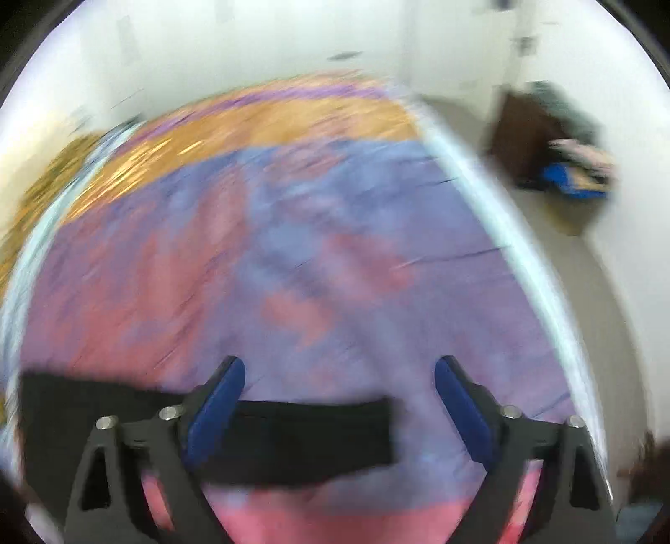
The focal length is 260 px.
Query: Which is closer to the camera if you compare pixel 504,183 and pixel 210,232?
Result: pixel 210,232
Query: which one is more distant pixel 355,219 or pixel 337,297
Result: pixel 355,219
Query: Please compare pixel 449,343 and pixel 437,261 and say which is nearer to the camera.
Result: pixel 449,343
